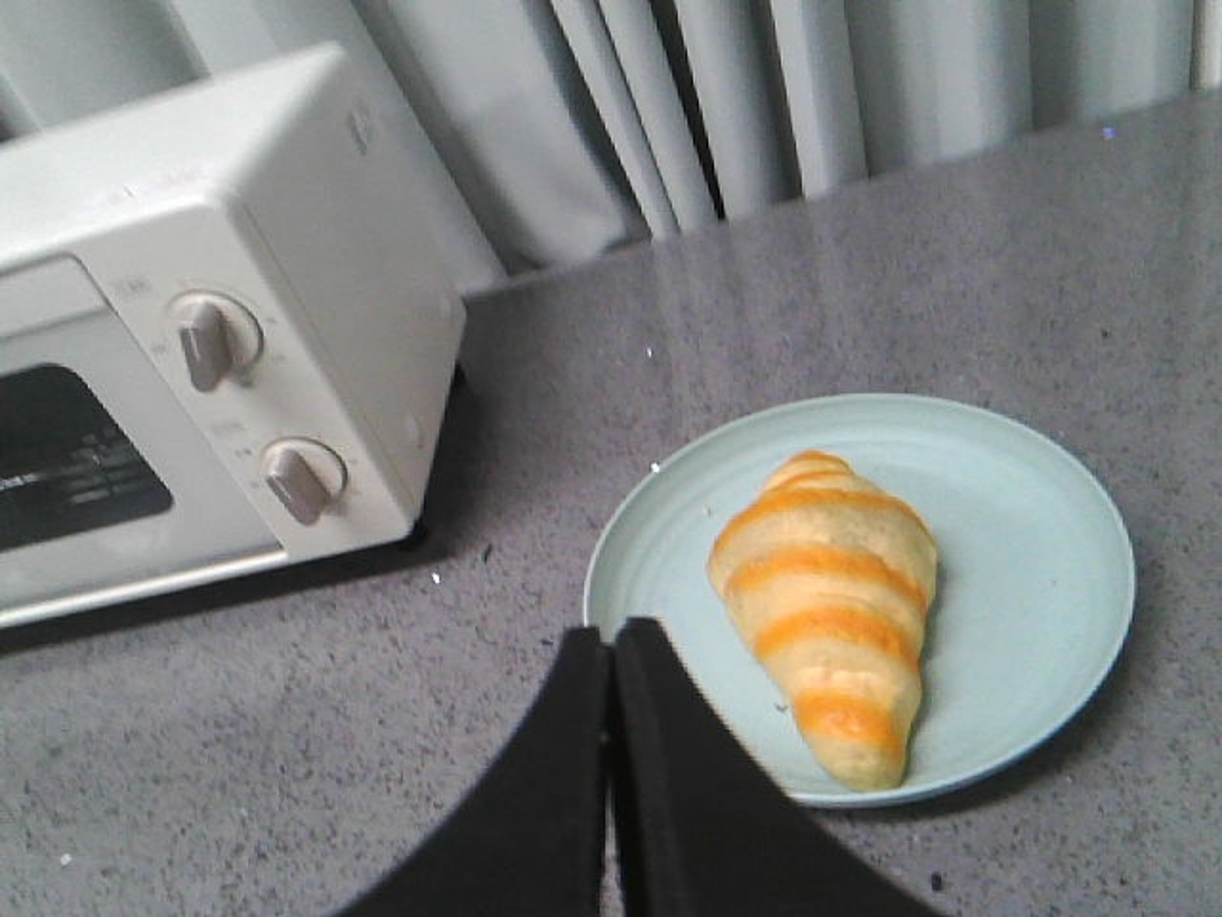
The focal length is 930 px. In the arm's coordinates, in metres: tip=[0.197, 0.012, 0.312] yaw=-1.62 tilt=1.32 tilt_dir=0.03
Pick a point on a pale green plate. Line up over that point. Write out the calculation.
Pale green plate: pixel (1041, 574)
Spot straight below the gripper: below the picture
Offset right in the picture ≈ 0.105 m
Offset up in the picture ≈ 0.175 m
Picture right, in the arm's axes = (cos(yaw), sin(yaw)) = (cos(-1.62), sin(-1.62)) = (-0.049, -0.999)
Picture up, in the arm's axes = (-sin(yaw), cos(yaw)) = (0.999, -0.049)
Move = offset right × picture right + offset up × picture up = 0.105 × (-0.049, -0.999) + 0.175 × (0.999, -0.049) = (0.170, -0.113) m
Goal = tip + move = (0.197, 0.012) + (0.170, -0.113) = (0.367, -0.101) m
Distance to move = √(0.170² + (-0.113)²) = 0.204 m
Lined up before moving (within 0.02 m)? 0.204 ≥ 0.02, so no
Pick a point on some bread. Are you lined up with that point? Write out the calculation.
Bread: pixel (823, 608)
Spot straight below the gripper: below the picture
Offset right in the picture ≈ 0.025 m
Offset up in the picture ≈ 0.146 m
Picture right, in the arm's axes = (cos(yaw), sin(yaw)) = (cos(-1.62), sin(-1.62)) = (-0.049, -0.999)
Picture up, in the arm's axes = (-sin(yaw), cos(yaw)) = (0.999, -0.049)
Move = offset right × picture right + offset up × picture up = 0.025 × (-0.049, -0.999) + 0.146 × (0.999, -0.049) = (0.145, -0.032) m
Goal = tip + move = (0.197, 0.012) + (0.145, -0.032) = (0.342, -0.020) m
Distance to move = √(0.145² + (-0.032)²) = 0.148 m
Lined up (within 0.02 m)? 0.148 ≥ 0.02, so no
